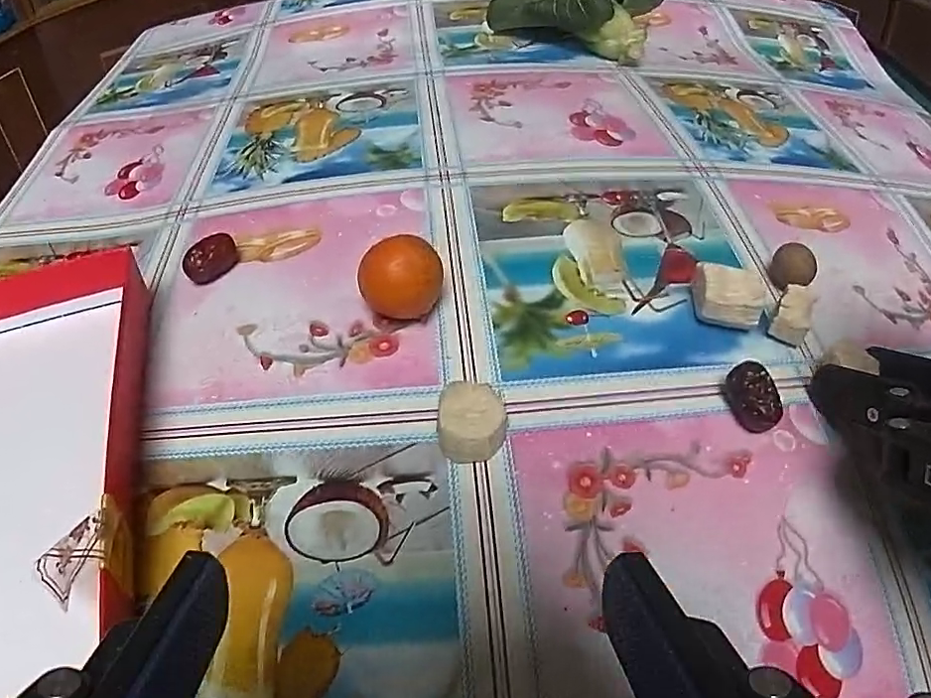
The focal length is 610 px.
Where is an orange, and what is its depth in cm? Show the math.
Position in the image: (402, 269)
Edges: (357, 277), (443, 277)
Apparent size = 443 - 357 = 86 px
True size ≈ 3.3 cm
Depth = focal length × true size / apparent size = 610 × 3.3 / 86 = 23.4 cm
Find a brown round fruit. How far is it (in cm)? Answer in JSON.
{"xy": [794, 264], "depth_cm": 23.2}
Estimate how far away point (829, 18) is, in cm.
45.1
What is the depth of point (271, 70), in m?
0.431
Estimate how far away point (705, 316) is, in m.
0.228
